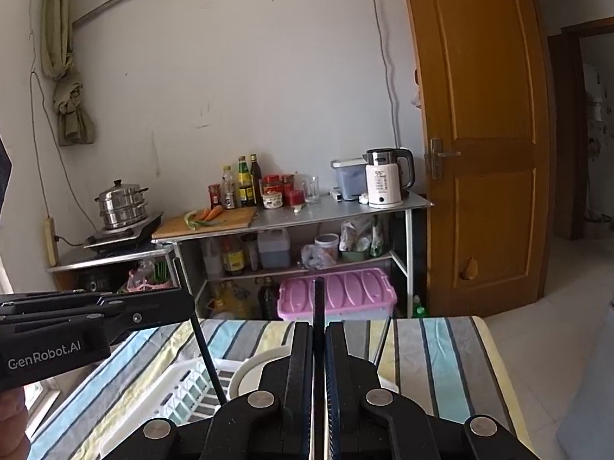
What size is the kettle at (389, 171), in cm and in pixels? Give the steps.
Real size ~ 24.4 cm
Edges: (386, 148), (394, 206)
Apparent size = sqrt((394 - 386)**2 + (206 - 148)**2) = 59 px
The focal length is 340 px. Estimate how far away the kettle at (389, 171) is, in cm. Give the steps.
Distance = focal length * real size / apparent size = 340 * 24.4 / 59 = 140.6 cm
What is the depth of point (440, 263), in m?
1.570
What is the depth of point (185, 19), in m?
1.405
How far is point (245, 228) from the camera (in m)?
1.331
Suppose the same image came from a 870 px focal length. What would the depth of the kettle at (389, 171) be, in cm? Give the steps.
Distance = focal length * real size / apparent size = 870 * 24.4 / 59 = 359.8 cm
